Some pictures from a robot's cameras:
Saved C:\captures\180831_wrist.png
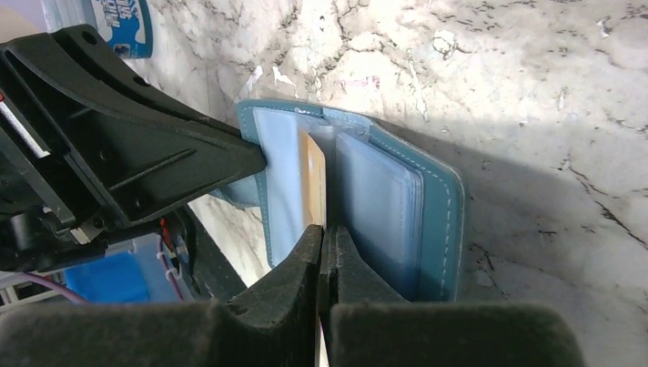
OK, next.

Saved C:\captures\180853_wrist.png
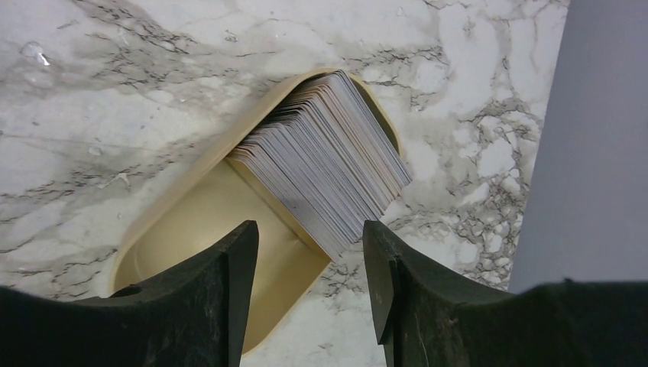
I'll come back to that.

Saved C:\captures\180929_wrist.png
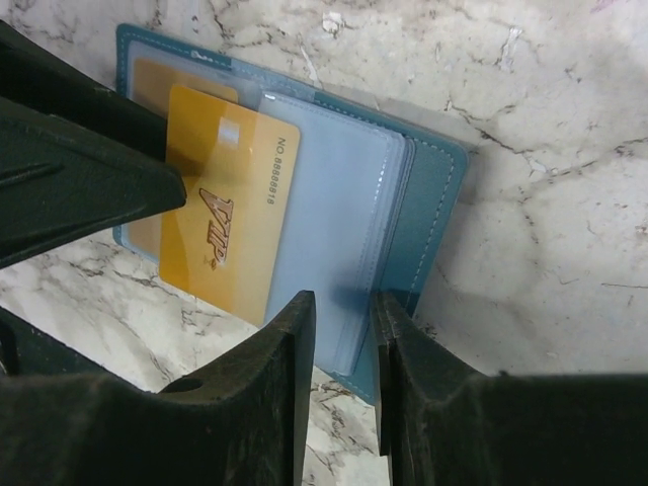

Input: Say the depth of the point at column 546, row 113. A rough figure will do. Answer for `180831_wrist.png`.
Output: It's 9 cm away.
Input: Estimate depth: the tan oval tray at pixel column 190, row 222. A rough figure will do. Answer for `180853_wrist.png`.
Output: About 21 cm from the camera.
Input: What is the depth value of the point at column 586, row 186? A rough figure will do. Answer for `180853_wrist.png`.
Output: The point at column 586, row 186 sits about 36 cm away.
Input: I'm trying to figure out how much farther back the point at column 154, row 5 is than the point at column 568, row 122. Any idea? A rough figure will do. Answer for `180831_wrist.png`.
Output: It's 24 cm farther away.
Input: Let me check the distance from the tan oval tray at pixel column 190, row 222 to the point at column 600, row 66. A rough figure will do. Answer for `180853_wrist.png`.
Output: About 43 cm apart.
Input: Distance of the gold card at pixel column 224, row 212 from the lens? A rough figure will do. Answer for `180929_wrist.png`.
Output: It's about 17 cm away.
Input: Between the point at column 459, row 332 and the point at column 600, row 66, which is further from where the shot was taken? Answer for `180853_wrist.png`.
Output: The point at column 600, row 66.
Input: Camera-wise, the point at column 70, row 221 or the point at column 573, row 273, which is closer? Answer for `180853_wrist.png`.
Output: Should be the point at column 70, row 221.
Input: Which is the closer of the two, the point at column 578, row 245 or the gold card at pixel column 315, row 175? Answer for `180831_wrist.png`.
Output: Pretty sure it's the point at column 578, row 245.
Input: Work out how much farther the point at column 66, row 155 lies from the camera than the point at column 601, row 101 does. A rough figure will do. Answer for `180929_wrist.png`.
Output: The point at column 66, row 155 sits 2 cm further back.
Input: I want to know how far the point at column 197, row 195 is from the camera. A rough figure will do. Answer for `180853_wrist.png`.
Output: It's about 20 cm away.
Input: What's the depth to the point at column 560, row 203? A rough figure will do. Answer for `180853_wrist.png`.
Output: I'd estimate 38 cm.
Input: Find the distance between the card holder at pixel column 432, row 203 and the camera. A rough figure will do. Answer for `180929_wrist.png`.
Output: The card holder at pixel column 432, row 203 sits about 14 cm away.
